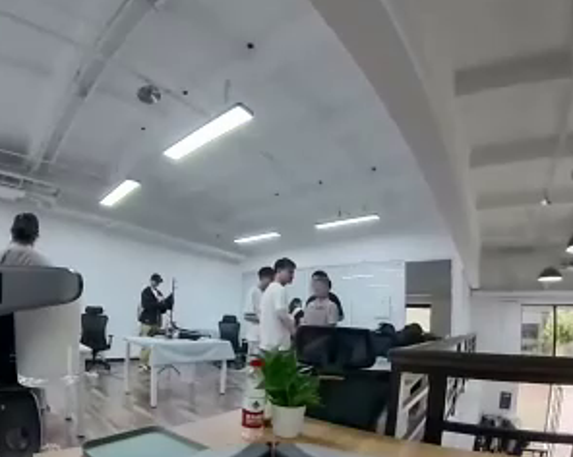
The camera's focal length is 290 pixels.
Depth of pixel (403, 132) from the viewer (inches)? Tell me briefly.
Pixel (403, 132) is at a depth of 63.5 inches.
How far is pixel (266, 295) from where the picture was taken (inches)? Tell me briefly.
The estimated depth of pixel (266, 295) from the camera is 104.9 inches.
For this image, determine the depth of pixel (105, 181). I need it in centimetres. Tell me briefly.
In camera coordinates, pixel (105, 181) has a depth of 513.0 centimetres.
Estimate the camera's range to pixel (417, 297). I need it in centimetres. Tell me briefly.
The estimated depth of pixel (417, 297) from the camera is 510.9 centimetres.
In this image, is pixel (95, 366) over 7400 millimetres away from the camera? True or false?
false
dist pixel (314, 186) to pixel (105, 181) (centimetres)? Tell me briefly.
The Euclidean distance from pixel (314, 186) to pixel (105, 181) measures 397.1 centimetres.
